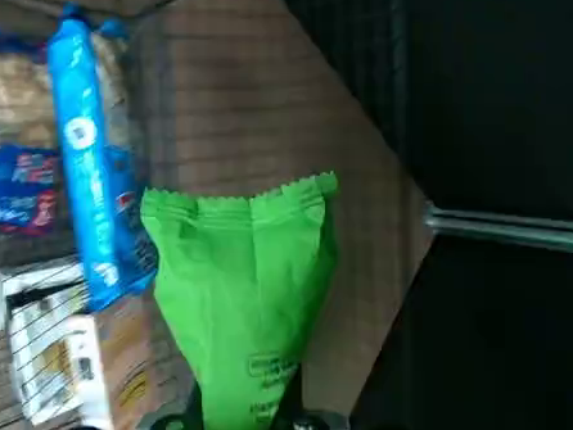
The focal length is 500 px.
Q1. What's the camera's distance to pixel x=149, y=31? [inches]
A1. 23.9 in

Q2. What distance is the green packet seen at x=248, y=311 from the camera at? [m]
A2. 0.126 m

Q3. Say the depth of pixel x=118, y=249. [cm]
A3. 38.7 cm

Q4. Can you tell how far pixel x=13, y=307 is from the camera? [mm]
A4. 479 mm

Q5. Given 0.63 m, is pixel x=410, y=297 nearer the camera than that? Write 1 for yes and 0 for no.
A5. 0

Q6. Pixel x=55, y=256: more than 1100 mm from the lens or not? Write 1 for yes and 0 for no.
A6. 0

